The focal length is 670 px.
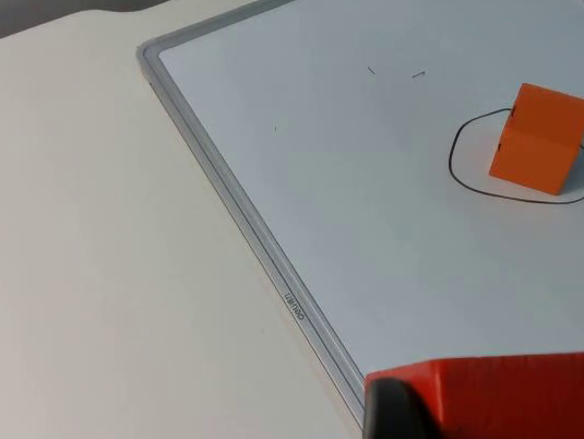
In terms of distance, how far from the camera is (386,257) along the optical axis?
46.1cm

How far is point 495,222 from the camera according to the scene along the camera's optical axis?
0.473m

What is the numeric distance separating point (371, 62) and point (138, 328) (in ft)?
0.972

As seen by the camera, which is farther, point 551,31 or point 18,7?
point 18,7

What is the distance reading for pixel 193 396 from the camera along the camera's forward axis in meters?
0.412

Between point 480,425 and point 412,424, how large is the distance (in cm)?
2.4

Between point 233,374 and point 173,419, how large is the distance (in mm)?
45

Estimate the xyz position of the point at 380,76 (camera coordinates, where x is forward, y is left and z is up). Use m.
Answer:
(0.563, -0.074, 0.119)

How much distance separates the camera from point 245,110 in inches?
21.60

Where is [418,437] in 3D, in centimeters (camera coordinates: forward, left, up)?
(8.8, -1.7, -2.9)

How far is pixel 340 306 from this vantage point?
441mm

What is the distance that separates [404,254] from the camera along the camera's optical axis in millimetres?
461

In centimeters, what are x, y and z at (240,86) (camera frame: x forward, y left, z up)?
(56.5, 4.3, 11.1)

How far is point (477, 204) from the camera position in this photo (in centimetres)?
48.2

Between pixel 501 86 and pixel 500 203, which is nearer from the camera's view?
pixel 500 203

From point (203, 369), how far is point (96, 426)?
0.230ft

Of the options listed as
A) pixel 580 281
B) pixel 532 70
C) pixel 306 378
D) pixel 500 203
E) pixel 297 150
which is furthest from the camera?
pixel 532 70

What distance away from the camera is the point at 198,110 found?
0.552 m

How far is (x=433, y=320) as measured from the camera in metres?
0.432

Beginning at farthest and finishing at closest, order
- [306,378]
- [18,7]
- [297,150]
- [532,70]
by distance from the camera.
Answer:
1. [18,7]
2. [532,70]
3. [297,150]
4. [306,378]

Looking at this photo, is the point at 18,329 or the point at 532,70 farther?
the point at 532,70

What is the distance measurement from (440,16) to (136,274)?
1.160 feet

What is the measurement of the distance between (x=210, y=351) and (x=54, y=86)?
0.287 metres
